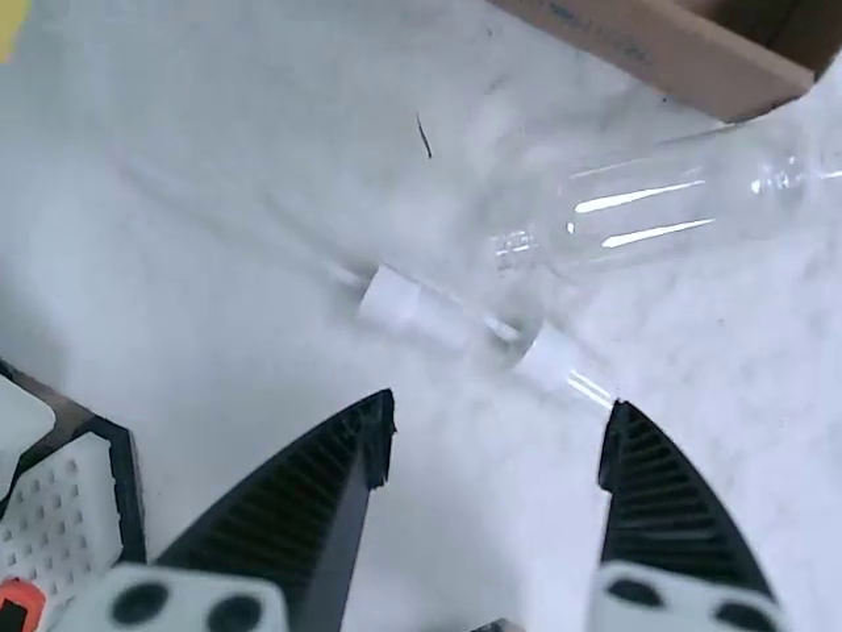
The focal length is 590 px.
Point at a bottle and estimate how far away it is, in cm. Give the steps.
Location: (732, 184)
Edges: (658, 145), (675, 253)
Size in the image = √((675 − 658)² + (253 − 145)²) = 109 px
Real size ≈ 4.1 cm
Distance from the camera = focal length × real size ÷ size in the image = 590 × 4.1 ÷ 109 = 22.2 cm
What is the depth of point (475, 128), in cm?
22.6
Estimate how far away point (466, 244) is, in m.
0.235
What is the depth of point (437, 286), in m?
0.239
